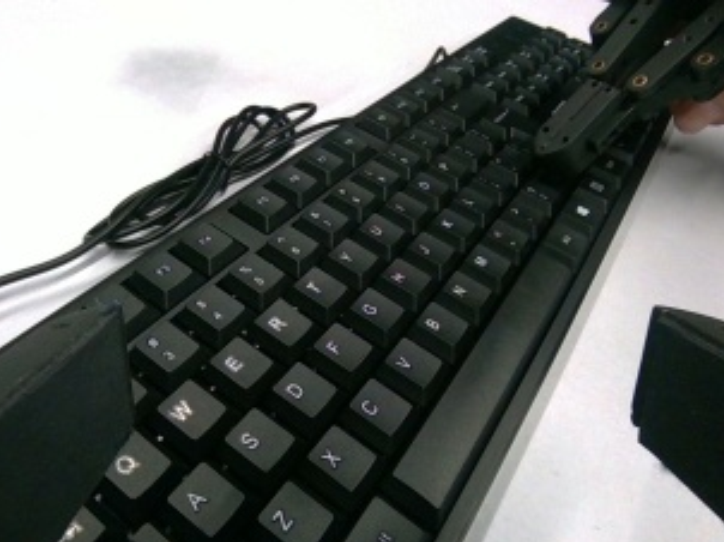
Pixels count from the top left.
How far away from the viewer does the keyboard located at (348, 312) sit? Roughly is fine.
17cm

Estimate how far the long space bar located at (430, 476) lies from the keyboard located at (348, 312) in the physical scene. Roughly is fine.
6cm

i need the depth for the long space bar located at (430, 476)
Roughly is fine.
13cm

